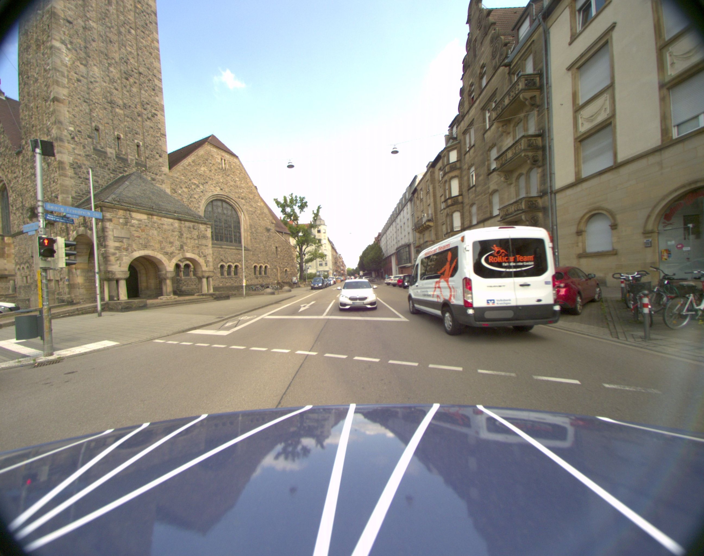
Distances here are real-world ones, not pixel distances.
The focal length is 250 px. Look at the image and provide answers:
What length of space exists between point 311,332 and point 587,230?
14.4 meters

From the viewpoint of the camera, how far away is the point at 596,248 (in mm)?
12004

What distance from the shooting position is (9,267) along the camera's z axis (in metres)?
21.3

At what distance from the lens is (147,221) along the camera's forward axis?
674 inches

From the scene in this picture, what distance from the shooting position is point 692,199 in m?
8.55

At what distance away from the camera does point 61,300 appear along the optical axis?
58.6 feet

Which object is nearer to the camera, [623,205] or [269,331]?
[269,331]

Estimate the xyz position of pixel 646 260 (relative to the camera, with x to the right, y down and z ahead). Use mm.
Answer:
(11621, -811, 9816)

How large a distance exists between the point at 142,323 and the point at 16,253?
22597 millimetres

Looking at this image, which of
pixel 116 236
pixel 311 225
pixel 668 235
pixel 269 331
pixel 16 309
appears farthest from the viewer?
pixel 311 225

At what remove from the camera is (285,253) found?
4230 cm

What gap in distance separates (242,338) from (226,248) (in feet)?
87.3

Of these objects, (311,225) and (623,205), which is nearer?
(623,205)

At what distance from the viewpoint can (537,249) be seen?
14.5ft

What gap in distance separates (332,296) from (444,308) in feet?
55.1

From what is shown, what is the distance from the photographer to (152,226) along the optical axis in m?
17.4

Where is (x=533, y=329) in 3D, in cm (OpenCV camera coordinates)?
(307, 83, 422)

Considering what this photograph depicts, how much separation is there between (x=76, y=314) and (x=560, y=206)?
90.5 ft

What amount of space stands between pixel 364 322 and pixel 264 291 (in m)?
24.7

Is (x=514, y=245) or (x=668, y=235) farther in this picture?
(x=668, y=235)

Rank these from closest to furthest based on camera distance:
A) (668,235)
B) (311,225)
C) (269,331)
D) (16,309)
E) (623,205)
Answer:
1. (269,331)
2. (668,235)
3. (623,205)
4. (16,309)
5. (311,225)

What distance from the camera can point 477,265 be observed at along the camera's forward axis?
4.59 metres

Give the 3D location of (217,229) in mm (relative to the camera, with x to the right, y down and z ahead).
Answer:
(-16819, -6326, 30597)
